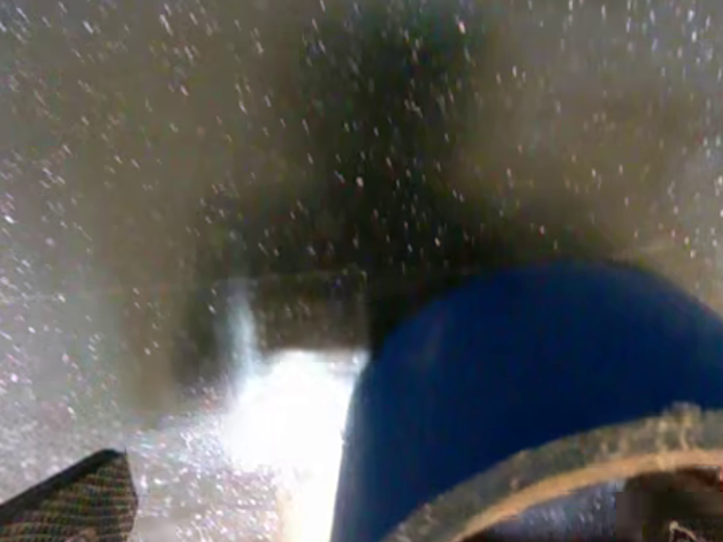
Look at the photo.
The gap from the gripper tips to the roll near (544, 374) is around 4.4 cm.
